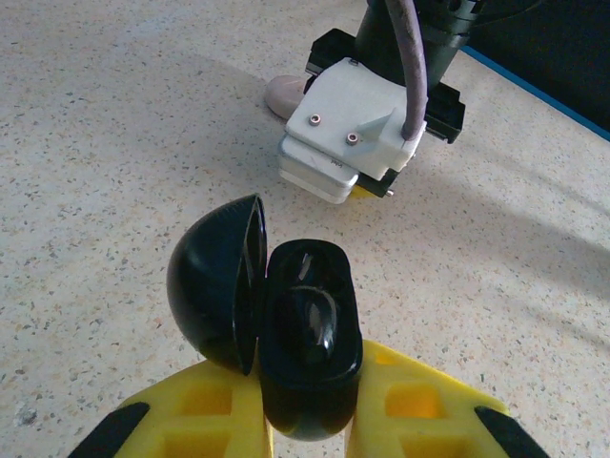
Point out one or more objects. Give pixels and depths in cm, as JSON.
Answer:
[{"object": "charging case", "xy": [310, 329], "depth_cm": 6.5}]

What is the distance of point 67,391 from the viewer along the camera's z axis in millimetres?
167

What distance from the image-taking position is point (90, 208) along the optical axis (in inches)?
8.82

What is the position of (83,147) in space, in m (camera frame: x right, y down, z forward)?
(-0.150, -0.055, 0.249)

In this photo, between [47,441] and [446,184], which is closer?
[47,441]

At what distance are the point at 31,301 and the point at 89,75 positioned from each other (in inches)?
7.55

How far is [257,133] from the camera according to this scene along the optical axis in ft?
1.017

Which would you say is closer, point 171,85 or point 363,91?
point 363,91

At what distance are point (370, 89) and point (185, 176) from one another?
0.462ft

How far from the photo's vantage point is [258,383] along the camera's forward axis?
0.068 m

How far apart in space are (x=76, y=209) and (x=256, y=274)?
188 millimetres

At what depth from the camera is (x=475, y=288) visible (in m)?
0.281

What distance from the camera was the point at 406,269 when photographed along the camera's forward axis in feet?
0.889

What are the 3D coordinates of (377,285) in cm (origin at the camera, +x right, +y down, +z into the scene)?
(5.0, 3.9, 25.5)

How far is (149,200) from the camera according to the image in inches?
9.44

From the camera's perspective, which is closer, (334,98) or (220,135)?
(334,98)

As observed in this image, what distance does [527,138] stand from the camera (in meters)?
0.454

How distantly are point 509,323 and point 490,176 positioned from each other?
0.549 feet
